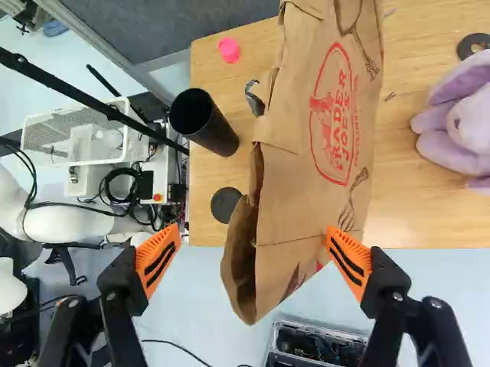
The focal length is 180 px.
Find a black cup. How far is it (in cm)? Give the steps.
Pixel: (196, 118)
Edge pixels: (179, 94), (221, 155)
Apparent span = sqrt((221 - 179)^2 + (155 - 94)^2) = 74 px
True span ≈ 15.1 cm
Depth = focal length * true span / apparent span = 180 * 15.1 / 74 = 36.7 cm
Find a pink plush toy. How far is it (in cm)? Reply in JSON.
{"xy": [453, 129], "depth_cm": 26.1}
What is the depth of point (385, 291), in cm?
10.6
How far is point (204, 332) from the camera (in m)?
1.175
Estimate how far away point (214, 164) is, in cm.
49.0
